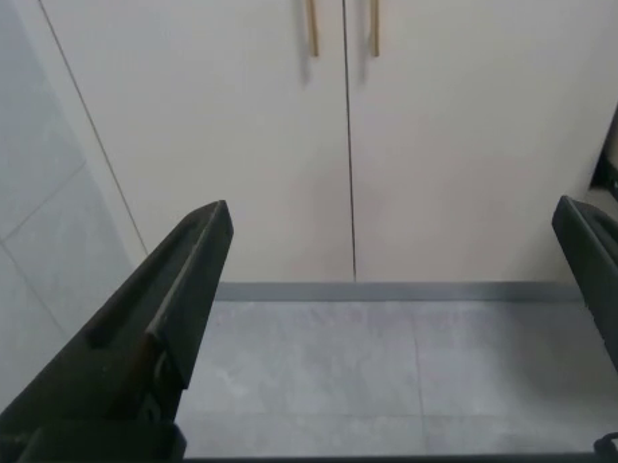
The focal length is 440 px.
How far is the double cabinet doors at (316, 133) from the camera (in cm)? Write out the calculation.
Real size ~ 80.3 cm
Edges: (98, 133), (605, 133)
Size in pixels = 605 - 98 = 507 px
Distance = focal length * real size / size in pixels = 440 * 80.3 / 507 = 69.7 cm
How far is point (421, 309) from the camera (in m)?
0.98
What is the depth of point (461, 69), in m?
0.62
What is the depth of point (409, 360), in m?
0.89
